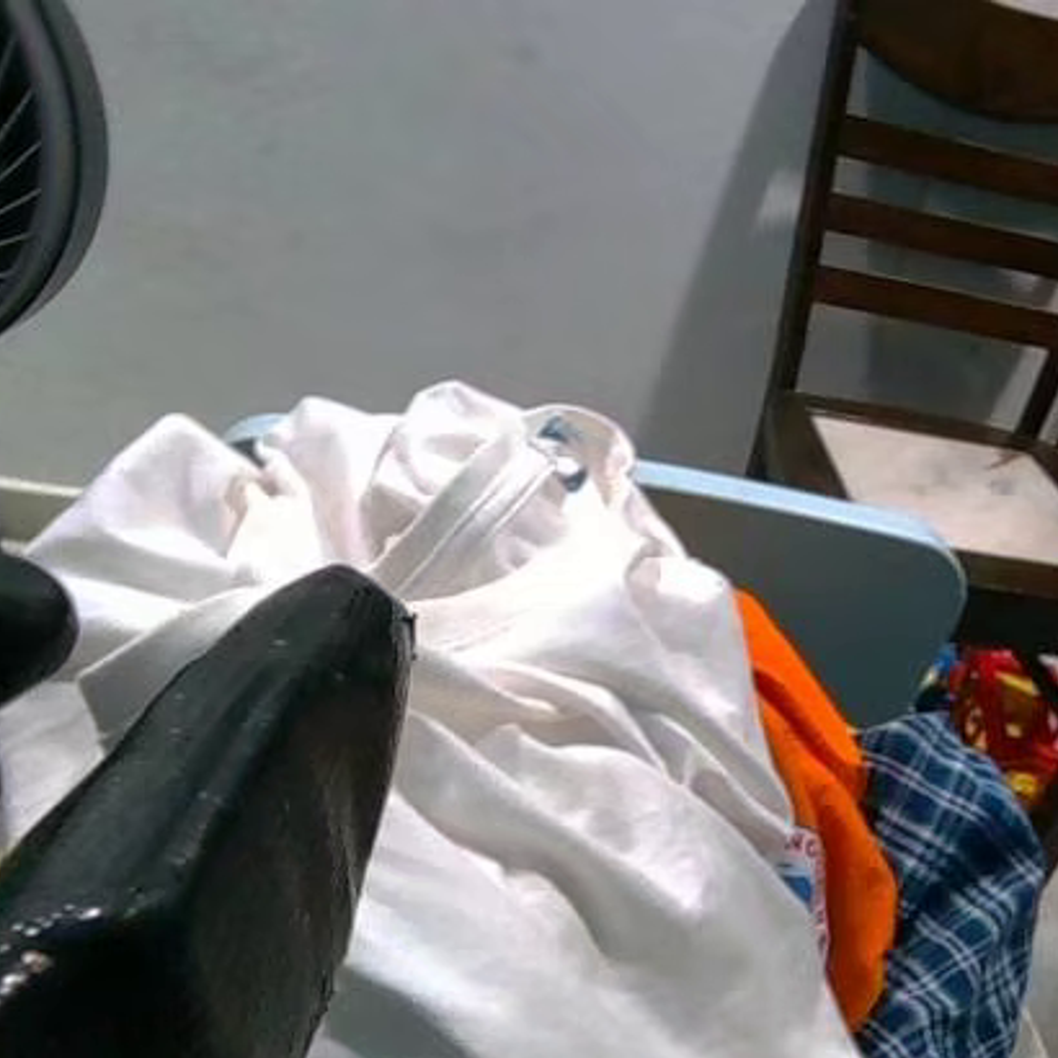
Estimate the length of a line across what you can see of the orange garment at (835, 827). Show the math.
Real size ≈ 14.1 cm
Opposite edges: (786, 638), (879, 998)
Size in the image = √((879 − 786)² + (998 − 638)²) = 372 px
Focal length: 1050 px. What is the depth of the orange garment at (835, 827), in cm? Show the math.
Distance from the camera = focal length × real size / size in the image = 1050 × 14.1 / 372 = 39.8 cm
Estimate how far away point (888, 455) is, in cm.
110.0
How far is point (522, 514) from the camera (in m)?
0.31
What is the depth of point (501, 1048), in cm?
18.9
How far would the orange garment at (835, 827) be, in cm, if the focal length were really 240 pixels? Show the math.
Distance from the camera = focal length × real size / size in the image = 240 × 14.1 / 372 = 9.1 cm
